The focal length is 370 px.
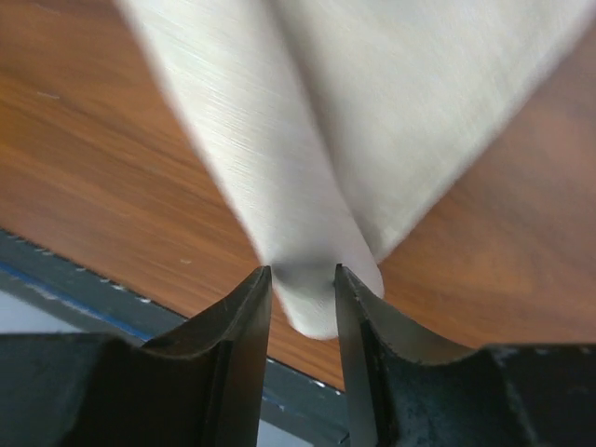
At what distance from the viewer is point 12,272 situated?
341 millimetres

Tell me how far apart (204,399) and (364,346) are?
34mm

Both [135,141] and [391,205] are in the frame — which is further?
[135,141]

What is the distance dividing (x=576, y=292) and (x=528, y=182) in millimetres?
64

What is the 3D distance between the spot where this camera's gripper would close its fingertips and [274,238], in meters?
0.021

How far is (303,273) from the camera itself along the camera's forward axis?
16.5cm

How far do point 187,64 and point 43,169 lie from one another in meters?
0.157

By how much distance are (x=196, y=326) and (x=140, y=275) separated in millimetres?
219

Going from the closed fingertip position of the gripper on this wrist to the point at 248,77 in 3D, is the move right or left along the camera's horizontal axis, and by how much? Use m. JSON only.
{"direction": "left", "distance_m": 0.020}

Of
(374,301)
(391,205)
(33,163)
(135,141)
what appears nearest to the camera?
(374,301)

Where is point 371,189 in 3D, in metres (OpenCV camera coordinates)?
(0.029, -0.018, 0.163)

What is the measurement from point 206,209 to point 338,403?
19.6 centimetres

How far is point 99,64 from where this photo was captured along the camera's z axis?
169 millimetres

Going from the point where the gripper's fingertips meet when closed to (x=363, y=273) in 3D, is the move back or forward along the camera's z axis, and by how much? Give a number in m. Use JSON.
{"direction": "forward", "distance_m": 0.022}

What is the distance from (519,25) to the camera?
0.359ft

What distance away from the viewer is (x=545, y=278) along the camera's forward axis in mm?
164

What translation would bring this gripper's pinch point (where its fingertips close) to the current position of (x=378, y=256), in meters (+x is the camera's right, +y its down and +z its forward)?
(0.038, -0.004, 0.037)

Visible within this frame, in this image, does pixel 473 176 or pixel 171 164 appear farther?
pixel 171 164

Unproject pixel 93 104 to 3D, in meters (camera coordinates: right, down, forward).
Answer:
(-0.109, -0.064, 0.186)

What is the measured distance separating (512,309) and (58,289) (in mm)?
368

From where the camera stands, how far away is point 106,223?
250mm

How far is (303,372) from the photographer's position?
28.9 centimetres

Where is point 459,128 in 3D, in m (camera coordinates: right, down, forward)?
(0.057, -0.037, 0.134)

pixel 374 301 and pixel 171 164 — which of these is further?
pixel 171 164

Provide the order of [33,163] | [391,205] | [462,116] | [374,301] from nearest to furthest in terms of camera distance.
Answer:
[374,301] < [462,116] < [391,205] < [33,163]

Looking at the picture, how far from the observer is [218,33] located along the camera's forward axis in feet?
0.431

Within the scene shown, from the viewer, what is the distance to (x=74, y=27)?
161 millimetres
